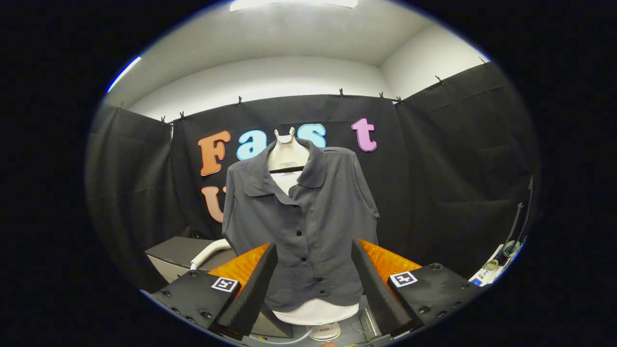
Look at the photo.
### Of the spot at (x=252, y=187) and the spot at (x=261, y=68), which has the smaller depth?
spot at (x=252, y=187)

### Give the depth of the spot at (x=367, y=104) relative to the camera. Answer in inches. Leave out the unit.
45.2

### I want to know how far the dark grey button-up shirt located at (x=309, y=217) is from the camera. Answer in inches. Leave out the unit.
15.8

### Guess how far the white mannequin torso located at (x=288, y=153) is from the lens. Answer in inches. Leave out the unit.
17.7

### How far into the scene is the spot at (x=418, y=214), counting from the camera in inches? Leave out the unit.
39.9

### Guess how far the spot at (x=371, y=169) is from the lens. Answer in inches. Leave out the unit.
43.0

### what is distance of the spot at (x=223, y=114) to the camera
Answer in inches. Leave out the unit.
39.6

